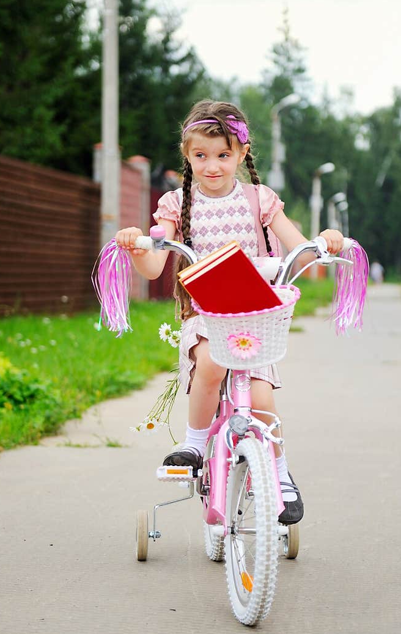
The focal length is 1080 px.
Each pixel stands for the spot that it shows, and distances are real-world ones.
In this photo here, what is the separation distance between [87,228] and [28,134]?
6.45m

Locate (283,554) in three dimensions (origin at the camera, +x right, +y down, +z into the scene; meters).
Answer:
(0.32, 0.91, 4.12)

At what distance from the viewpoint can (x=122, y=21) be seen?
3578cm

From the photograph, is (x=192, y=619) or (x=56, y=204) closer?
(x=192, y=619)

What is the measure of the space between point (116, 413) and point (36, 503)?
7.93ft

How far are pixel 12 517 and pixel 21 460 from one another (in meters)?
1.12

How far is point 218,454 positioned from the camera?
358 centimetres

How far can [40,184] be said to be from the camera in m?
14.6

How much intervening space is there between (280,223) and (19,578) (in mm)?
1549

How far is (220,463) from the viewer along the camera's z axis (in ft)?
11.7

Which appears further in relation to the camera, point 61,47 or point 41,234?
point 61,47

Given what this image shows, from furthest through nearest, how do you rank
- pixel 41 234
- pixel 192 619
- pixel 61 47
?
1. pixel 61 47
2. pixel 41 234
3. pixel 192 619

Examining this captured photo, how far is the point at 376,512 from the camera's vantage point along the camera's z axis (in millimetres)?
4725

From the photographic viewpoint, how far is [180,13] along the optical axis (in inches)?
1496

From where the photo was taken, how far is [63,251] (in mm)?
15379

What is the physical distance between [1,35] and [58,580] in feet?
66.2

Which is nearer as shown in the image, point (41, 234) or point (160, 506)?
point (160, 506)

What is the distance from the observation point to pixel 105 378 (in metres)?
8.21

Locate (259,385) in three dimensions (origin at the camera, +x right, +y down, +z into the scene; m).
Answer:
(0.20, 0.23, 3.58)

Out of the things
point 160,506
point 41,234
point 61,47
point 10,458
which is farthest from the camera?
point 61,47

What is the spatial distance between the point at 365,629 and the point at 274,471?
0.56 m

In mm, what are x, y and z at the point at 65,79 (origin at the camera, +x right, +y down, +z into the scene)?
(-3123, -5493, 25055)

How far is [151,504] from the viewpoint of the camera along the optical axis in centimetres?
489
